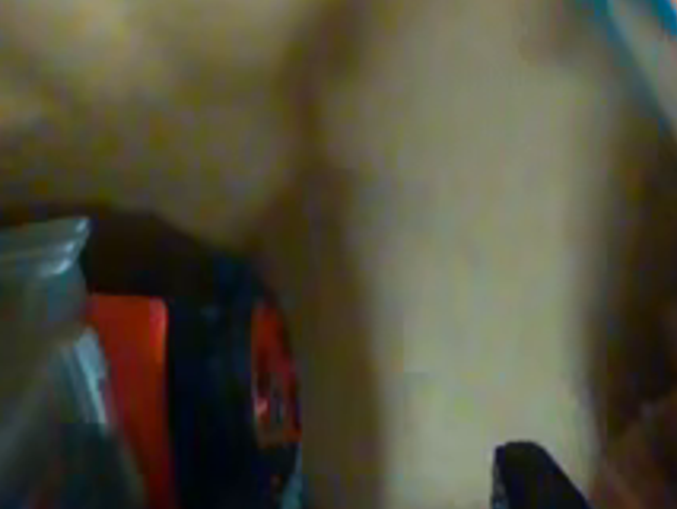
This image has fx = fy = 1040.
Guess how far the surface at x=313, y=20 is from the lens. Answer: 11.3 cm
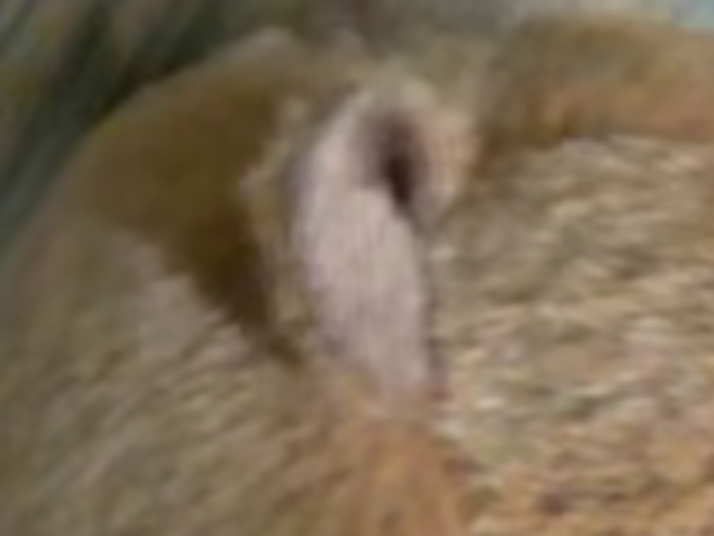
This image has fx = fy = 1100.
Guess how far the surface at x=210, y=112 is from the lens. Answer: 8.2 cm
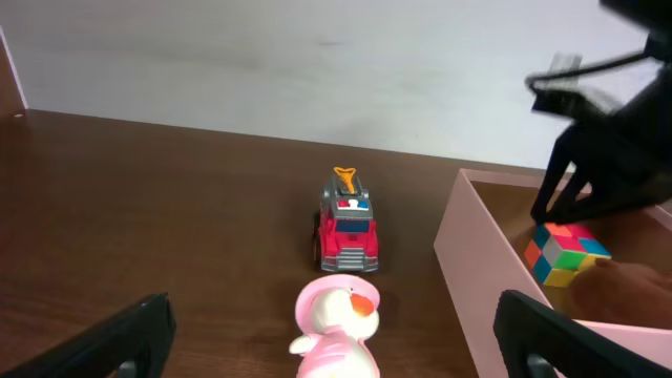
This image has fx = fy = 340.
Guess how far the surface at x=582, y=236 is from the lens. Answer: 36.3 cm
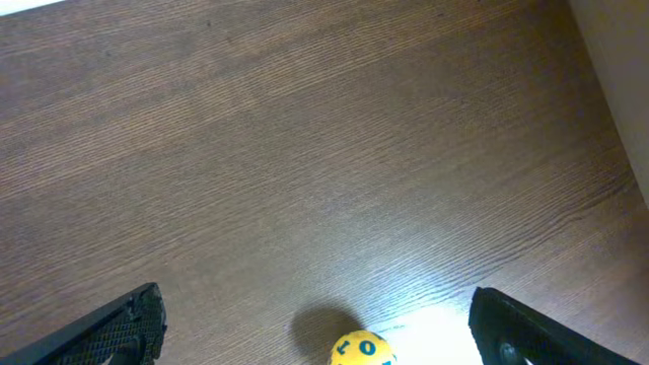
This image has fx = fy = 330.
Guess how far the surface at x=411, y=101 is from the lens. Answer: 36.6 cm
